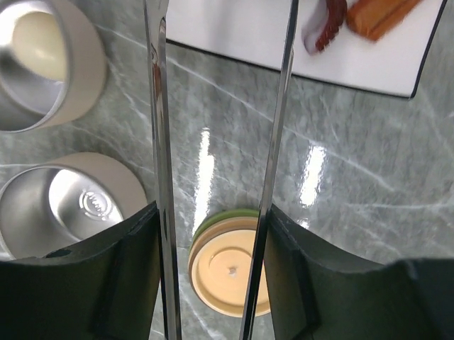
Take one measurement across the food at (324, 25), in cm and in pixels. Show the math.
True span ≈ 2.4 cm
Edges: (311, 18), (337, 32)
Span in the image = sqrt((337 - 311)^2 + (32 - 18)^2) = 30 px
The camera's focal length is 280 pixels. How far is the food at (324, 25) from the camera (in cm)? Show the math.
Depth = focal length * true span / span in the image = 280 * 2.4 / 30 = 22.4 cm
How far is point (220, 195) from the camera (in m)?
0.285
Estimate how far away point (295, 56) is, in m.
0.229
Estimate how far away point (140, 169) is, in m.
0.282
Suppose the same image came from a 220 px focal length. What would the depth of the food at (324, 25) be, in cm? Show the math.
Depth = focal length * true span / span in the image = 220 * 2.4 / 30 = 17.6 cm
